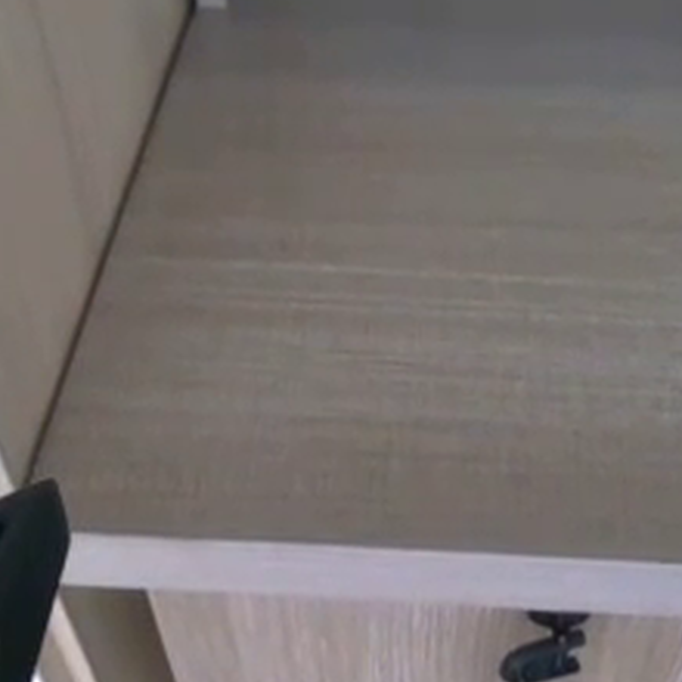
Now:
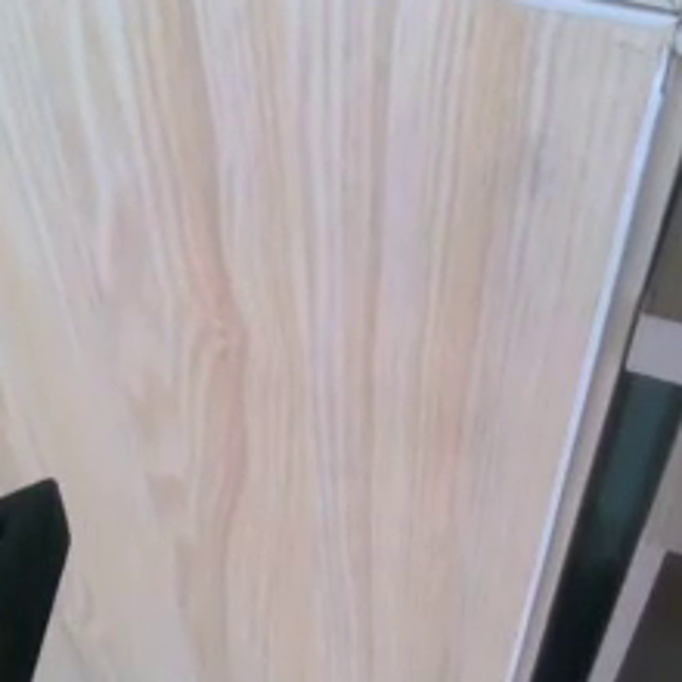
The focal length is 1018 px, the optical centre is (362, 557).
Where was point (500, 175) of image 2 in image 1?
out of view
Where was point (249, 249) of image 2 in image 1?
out of view
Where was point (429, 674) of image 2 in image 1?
out of view
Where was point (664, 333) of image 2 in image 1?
hidden
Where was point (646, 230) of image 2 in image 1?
out of view
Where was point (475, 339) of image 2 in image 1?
out of view
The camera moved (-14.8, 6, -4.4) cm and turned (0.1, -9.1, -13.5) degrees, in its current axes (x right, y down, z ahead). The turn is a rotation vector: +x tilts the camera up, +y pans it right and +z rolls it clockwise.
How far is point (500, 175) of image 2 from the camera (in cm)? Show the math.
Match in image 1: out of view, so can't triangulate
Depth ≈ 32.5 cm
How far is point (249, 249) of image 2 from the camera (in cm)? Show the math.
Match in image 1: out of view, so can't triangulate
Depth ≈ 38.2 cm
